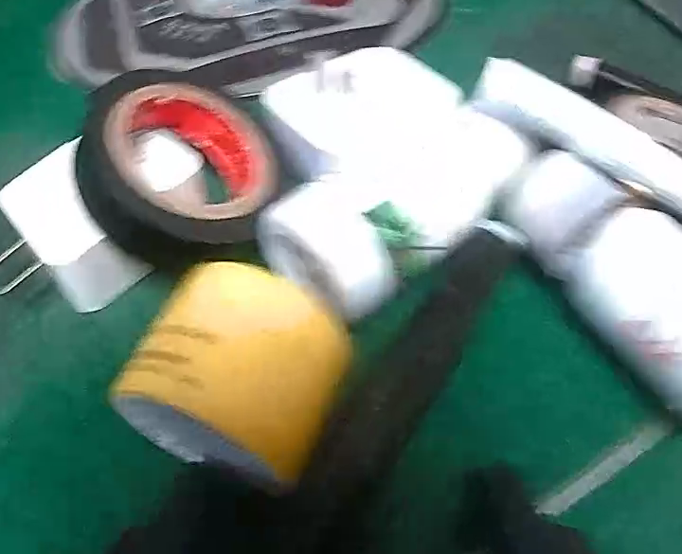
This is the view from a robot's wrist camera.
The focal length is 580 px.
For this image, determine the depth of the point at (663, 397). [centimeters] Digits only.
11.2
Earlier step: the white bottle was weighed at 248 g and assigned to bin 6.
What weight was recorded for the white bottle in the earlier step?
The white bottle was recorded at 248 g.
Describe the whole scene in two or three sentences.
A cluttered group of objects lies on a green surface, and the picture is blurry. Several white items sit together near a dark roll and a yellow cylinder. Dark shapes reach in from the bottom edge.
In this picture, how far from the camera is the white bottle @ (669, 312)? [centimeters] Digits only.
10.6
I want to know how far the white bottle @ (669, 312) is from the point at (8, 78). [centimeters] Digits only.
23.2
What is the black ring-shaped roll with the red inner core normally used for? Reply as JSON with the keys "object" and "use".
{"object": "roll of black tape", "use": "sticking, wrapping or insulating things"}
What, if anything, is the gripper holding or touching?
Not clear from this blurry view
